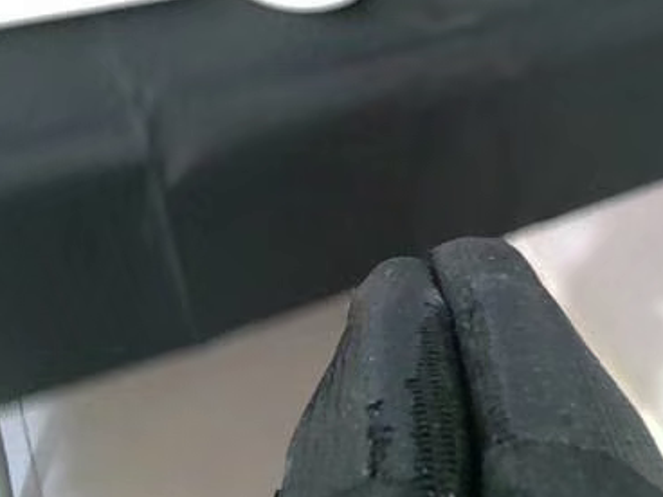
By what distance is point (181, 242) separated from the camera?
0.859 feet

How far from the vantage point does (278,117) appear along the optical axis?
246 mm

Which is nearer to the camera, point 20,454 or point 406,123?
point 406,123

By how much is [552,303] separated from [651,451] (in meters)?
0.019

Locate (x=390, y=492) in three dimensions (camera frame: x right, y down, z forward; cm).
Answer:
(0.5, 1.9, 5.9)

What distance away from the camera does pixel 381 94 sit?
25.5cm

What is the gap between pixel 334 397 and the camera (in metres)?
0.071

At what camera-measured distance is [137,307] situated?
0.275m

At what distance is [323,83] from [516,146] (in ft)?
0.298

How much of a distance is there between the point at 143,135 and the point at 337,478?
193 millimetres

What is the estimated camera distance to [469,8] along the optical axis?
0.268m

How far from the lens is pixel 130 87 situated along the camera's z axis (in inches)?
9.52

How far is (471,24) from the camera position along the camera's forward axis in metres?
0.263

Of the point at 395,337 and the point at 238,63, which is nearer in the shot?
the point at 395,337

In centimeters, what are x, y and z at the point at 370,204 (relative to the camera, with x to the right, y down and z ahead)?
(1.6, -1.8, 28.5)

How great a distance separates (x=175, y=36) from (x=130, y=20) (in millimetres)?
17

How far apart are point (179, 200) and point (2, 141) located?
55mm

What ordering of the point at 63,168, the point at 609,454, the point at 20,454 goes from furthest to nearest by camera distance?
the point at 20,454 > the point at 63,168 > the point at 609,454

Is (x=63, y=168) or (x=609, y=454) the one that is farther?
(x=63, y=168)

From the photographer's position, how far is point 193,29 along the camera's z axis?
0.255m

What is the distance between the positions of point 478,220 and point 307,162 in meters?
0.093

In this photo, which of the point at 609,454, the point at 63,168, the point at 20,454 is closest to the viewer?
the point at 609,454

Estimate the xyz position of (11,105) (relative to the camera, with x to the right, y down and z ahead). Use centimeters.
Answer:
(-9.9, -4.5, 23.5)
